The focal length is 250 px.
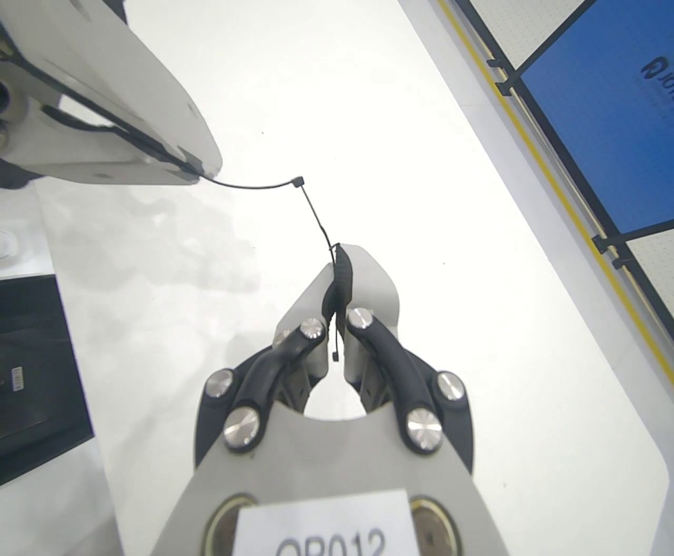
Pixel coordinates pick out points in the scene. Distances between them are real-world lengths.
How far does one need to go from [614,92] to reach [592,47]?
37.9cm

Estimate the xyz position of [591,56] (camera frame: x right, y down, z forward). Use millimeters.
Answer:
(1867, -1540, 1730)

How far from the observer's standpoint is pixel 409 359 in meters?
0.073

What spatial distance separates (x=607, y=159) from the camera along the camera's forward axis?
1796mm

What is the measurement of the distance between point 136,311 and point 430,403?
0.221 metres

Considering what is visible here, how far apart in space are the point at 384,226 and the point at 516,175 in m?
2.086

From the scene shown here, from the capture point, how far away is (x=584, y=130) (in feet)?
6.126

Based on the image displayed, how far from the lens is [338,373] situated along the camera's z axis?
0.732ft

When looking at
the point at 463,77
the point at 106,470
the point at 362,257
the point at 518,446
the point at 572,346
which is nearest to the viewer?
the point at 362,257

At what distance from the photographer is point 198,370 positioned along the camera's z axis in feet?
0.613

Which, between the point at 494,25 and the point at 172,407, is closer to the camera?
the point at 172,407

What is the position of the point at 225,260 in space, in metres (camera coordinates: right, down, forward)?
(-0.105, -0.005, 0.221)

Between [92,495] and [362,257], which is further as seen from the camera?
[92,495]

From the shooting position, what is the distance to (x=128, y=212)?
8.07 inches

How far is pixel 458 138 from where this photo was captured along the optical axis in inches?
16.48

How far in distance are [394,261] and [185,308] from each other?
221 millimetres

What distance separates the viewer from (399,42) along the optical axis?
1.463ft
